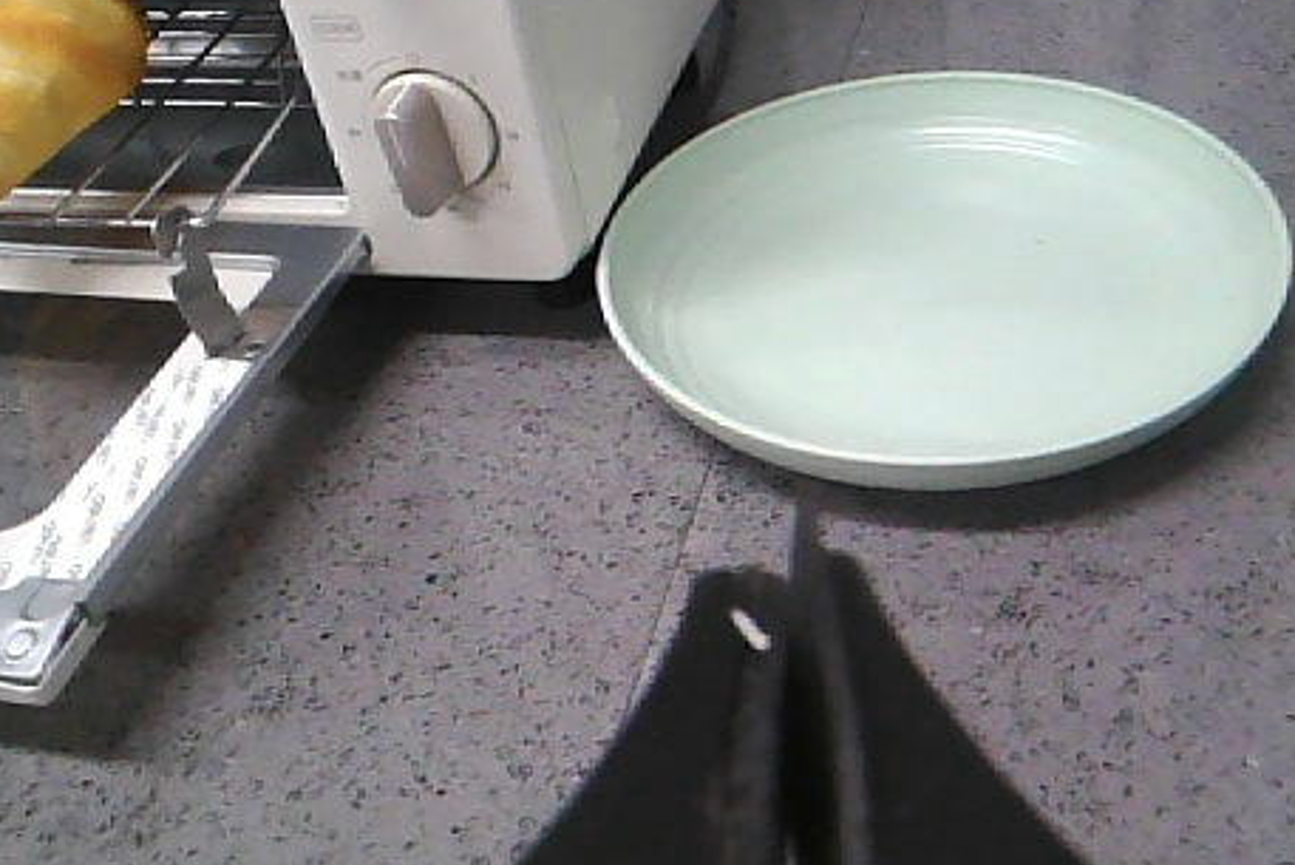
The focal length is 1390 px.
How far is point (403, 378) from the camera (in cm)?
42.1
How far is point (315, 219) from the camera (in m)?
0.423
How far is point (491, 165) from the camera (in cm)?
38.4
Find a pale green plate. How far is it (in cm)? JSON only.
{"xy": [925, 279], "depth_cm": 42.6}
